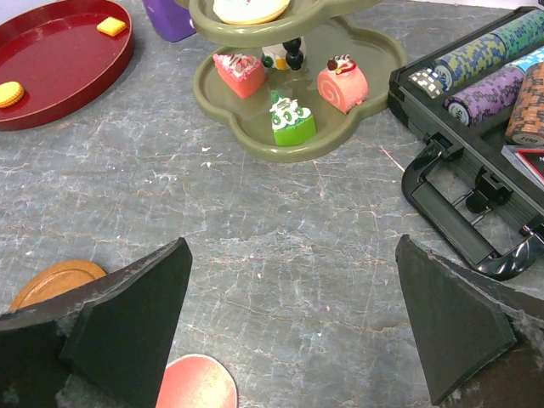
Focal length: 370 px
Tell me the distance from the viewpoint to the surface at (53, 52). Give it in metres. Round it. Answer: That's 0.64 m.
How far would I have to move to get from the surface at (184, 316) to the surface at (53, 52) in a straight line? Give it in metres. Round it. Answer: Approximately 0.54 m.
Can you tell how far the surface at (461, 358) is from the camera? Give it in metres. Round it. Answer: Estimated at 0.09 m.
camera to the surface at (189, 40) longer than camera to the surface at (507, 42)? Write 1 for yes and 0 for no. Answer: 1
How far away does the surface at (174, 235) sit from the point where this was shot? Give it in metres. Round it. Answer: The camera is 0.40 m from the surface at (174, 235).
